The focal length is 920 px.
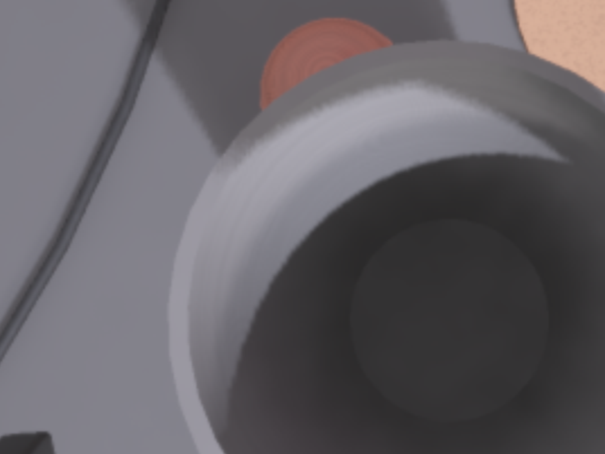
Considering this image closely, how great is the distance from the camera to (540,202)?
7.90 inches

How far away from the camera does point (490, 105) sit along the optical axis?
0.531 ft

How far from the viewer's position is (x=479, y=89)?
0.513 feet

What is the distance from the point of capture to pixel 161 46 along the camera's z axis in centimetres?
27.4

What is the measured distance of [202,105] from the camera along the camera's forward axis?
0.27m
